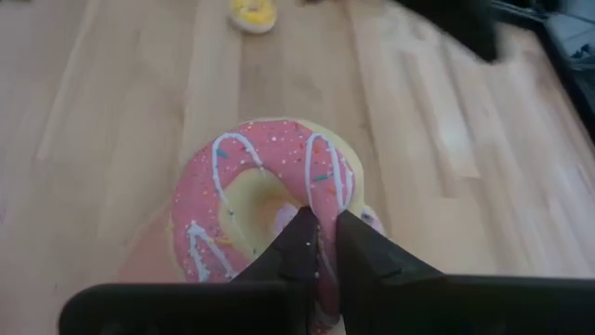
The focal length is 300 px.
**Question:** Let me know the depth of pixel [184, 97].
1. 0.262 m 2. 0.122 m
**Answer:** 1. 0.262 m

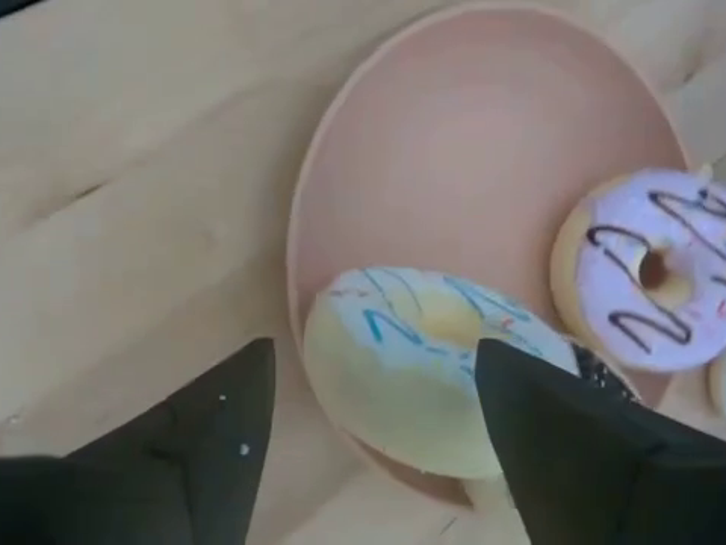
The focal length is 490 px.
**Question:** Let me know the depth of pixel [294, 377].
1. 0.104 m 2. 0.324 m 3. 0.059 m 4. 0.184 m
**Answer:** 4. 0.184 m

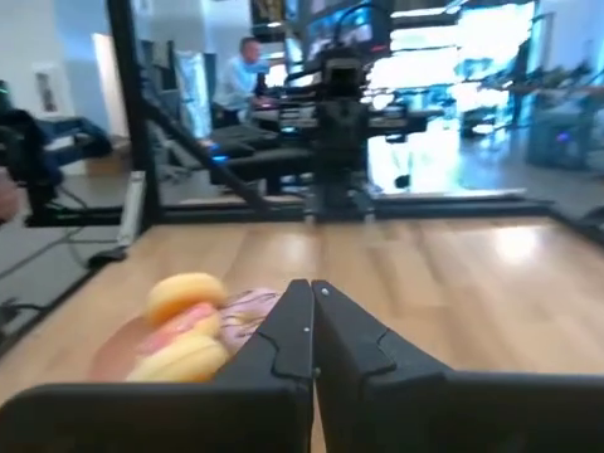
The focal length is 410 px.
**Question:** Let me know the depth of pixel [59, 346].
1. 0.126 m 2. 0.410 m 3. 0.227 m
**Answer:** 2. 0.410 m

